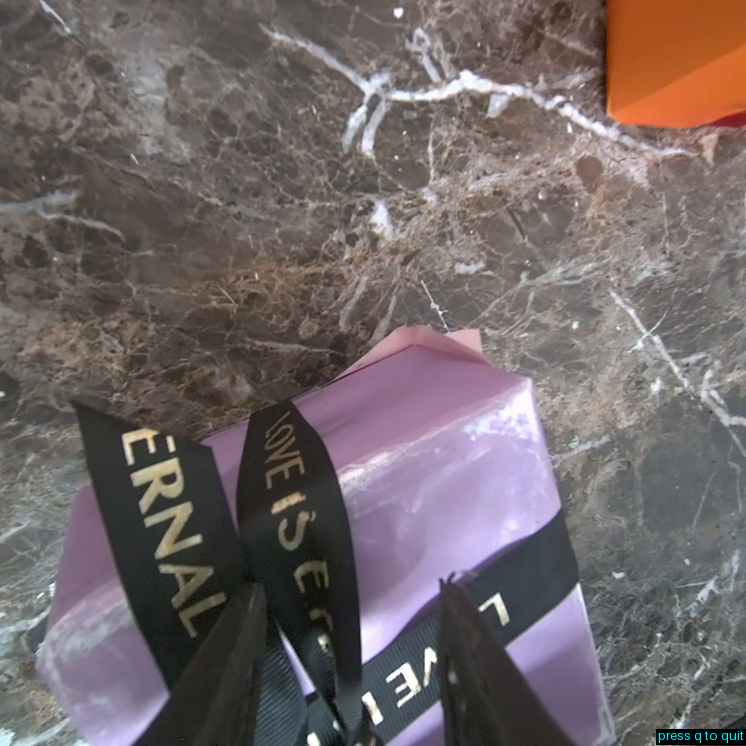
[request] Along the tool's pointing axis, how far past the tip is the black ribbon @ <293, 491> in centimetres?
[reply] About 1.2 centimetres.
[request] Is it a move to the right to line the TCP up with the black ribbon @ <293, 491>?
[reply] No.
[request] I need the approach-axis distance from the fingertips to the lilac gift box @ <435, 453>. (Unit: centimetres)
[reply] About 2.4 centimetres.
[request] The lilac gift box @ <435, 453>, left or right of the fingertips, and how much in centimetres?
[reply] Right 2.2 centimetres.
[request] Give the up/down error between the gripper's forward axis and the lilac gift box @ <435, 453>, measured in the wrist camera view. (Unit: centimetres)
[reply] Up 2.3 centimetres.
